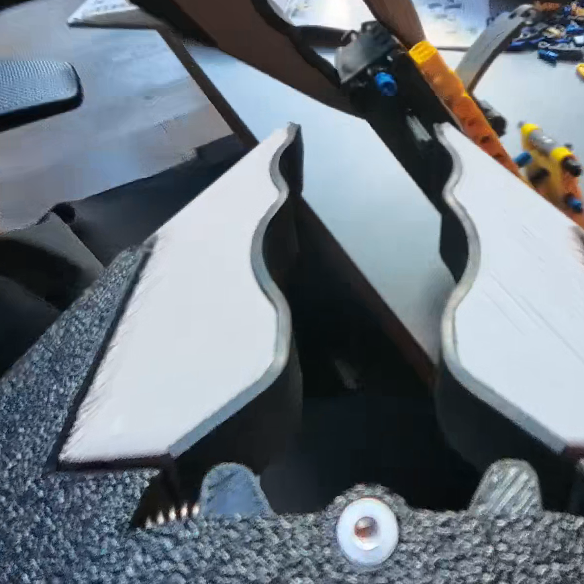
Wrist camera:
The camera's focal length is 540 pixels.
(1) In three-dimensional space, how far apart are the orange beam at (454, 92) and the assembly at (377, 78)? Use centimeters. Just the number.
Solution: 2.7
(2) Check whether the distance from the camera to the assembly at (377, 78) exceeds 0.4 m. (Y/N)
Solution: N
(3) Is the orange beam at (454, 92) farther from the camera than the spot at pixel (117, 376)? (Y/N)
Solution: Y
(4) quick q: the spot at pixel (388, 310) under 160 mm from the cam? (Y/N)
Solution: N
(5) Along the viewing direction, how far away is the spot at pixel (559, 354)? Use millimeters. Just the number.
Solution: 73
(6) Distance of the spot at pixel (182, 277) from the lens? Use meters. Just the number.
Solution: 0.091
